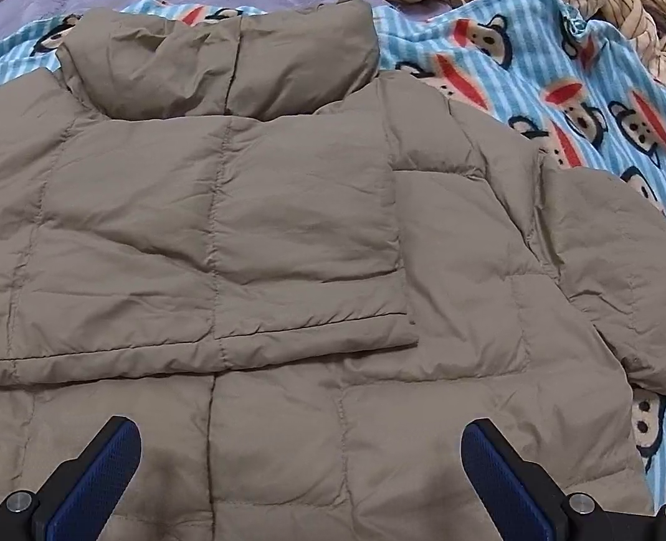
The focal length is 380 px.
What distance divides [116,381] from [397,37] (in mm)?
350

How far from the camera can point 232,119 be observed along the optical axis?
20.4 cm

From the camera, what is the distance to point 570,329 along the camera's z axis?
0.611ft

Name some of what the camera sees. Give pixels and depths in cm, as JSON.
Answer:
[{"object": "blue striped monkey-print blanket", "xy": [574, 90], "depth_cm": 29.3}, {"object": "tan quilted puffer jacket", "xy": [232, 271], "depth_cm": 17.2}]

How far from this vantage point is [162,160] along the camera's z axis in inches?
6.95

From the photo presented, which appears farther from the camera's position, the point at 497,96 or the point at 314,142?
the point at 497,96

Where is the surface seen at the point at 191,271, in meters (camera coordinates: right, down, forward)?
(-0.064, 0.000, 0.167)

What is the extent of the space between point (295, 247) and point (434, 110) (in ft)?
0.474

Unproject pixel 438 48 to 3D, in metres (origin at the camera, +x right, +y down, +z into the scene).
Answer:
(0.103, -0.210, 0.309)

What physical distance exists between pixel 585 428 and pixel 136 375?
0.223 meters

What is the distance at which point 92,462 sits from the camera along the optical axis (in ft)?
0.236

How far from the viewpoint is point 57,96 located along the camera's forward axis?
0.187 meters

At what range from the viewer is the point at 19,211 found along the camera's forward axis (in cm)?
14.8

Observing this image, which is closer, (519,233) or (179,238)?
(179,238)

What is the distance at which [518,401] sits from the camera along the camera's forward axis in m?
0.162

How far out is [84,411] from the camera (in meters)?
0.126

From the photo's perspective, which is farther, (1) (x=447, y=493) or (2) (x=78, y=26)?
(2) (x=78, y=26)

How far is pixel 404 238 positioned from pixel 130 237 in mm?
137
